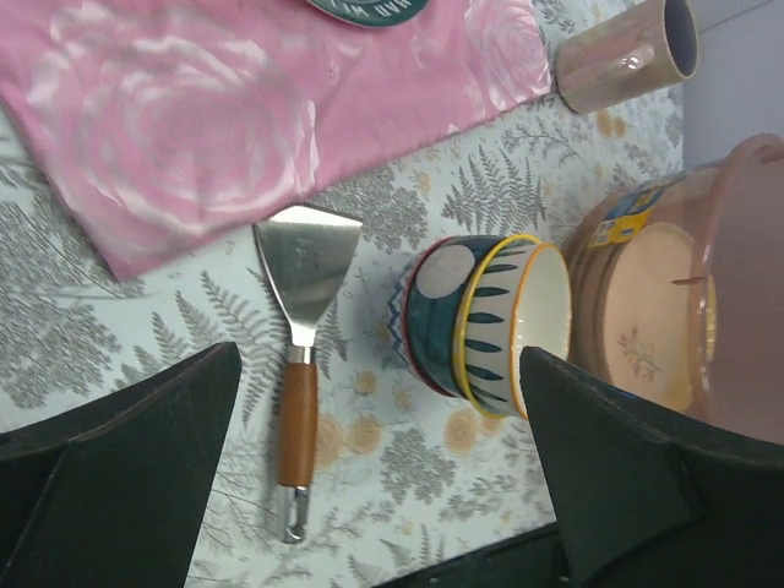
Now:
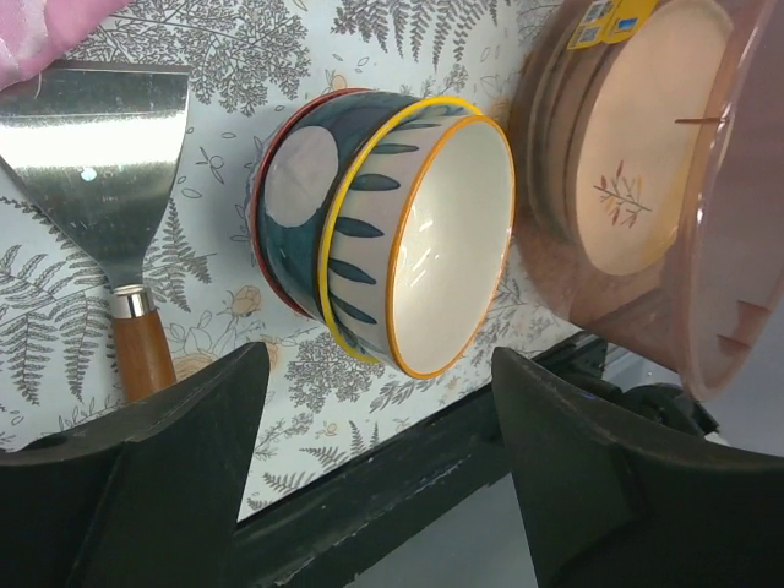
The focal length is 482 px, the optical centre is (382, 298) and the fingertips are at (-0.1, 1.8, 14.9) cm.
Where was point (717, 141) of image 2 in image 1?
[705, 301]
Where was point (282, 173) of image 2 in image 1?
[432, 268]
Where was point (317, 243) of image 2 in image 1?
[457, 311]
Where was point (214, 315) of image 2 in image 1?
[343, 387]
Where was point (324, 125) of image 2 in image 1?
[458, 245]
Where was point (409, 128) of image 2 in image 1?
[508, 254]
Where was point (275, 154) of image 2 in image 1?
[421, 264]
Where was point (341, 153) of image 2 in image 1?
[475, 255]
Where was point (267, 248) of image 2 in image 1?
[410, 324]
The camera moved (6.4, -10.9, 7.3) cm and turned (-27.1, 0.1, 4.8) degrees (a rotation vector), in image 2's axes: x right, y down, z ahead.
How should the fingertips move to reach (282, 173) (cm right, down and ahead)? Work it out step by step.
Same point in image 1: (432, 268)
Lens distortion: small
With the camera's turn undone = (432, 268) rotated by (27.1, -0.1, -4.8) degrees = (425, 7)
Disparity in y = 7 - 173 = -166 px
Pixels from centre = 7 - 298 = -291 px
Depth = (focal length · move down - pixels from centre · move ahead) / disparity = (482 · (-10.9) - (-291) · 7.3) / (-166) = (-5253.8 - (-2124.3)) / (-166) = -3129.5 / (-166) = 18.9 cm
Right of the camera = (x - centre x) · depth / focal length = (282 - 382) · 18.9 / 482 = -3.9 cm
Down from the camera = (y - centre y) · depth / focal length = (173 - 298) · 18.9 / 482 = -4.9 cm
From the fingertips = (right, down, depth) - fingertips = (-3.9, -4.9, 18.9) - (-0.1, 1.8, 14.9) = (-3.8, -6.7, 4.0) cm
Between the fingers? no
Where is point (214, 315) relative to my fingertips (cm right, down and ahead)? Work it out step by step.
Same point in image 1: (343, 387)
Lens distortion: small
With the camera's turn undone = (343, 387) rotated by (27.1, -0.1, -4.8) degrees = (339, 157)
Disparity in y = 157 - 315 = -158 px
Pixels from centre = 157 - 298 = -141 px
Depth = (focal length · move down - pixels from centre · move ahead) / disparity = (482 · (-10.9) - (-141) · 7.3) / (-158) = (-5253.8 - (-1029.3)) / (-158) = -4224.5 / (-158) = 26.7 cm
Right of the camera = (x - centre x) · depth / focal length = (214 - 382) · 26.7 / 482 = -9.3 cm
Down from the camera = (y - centre y) · depth / focal length = (315 - 298) · 26.7 / 482 = 0.9 cm
From the fingertips = (right, down, depth) - fingertips = (-9.3, 0.9, 26.7) - (-0.1, 1.8, 14.9) = (-9.2, -0.9, 11.8) cm
Between the fingers? no
